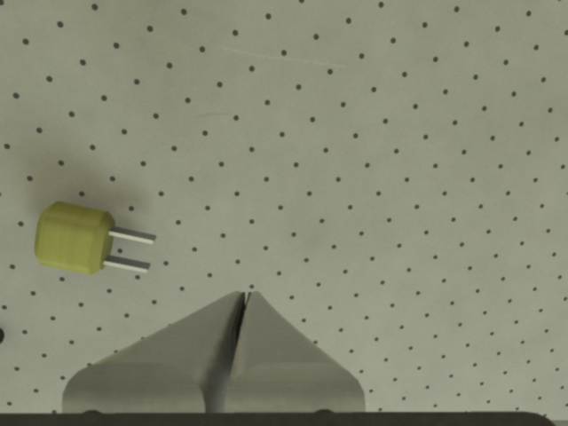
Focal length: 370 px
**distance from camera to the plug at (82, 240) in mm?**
136 millimeters

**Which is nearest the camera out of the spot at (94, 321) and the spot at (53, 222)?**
the spot at (53, 222)

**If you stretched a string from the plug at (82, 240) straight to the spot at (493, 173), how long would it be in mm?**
174 millimeters

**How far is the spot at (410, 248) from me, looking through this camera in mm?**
173 millimeters

